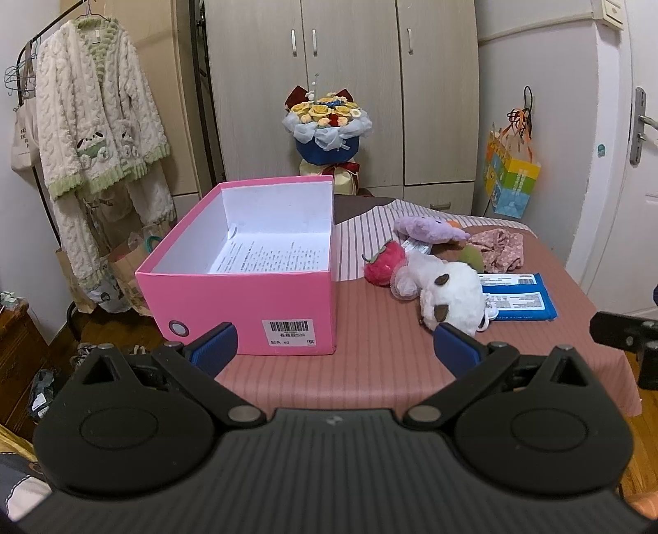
| camera range to the surface at (224, 280) | 268mm |
| the surface at (290, 309) camera depth | 285mm |
| the surface at (76, 276) or the surface at (418, 191) farther away | The surface at (418, 191) |
| the surface at (392, 505) depth value | 36mm |
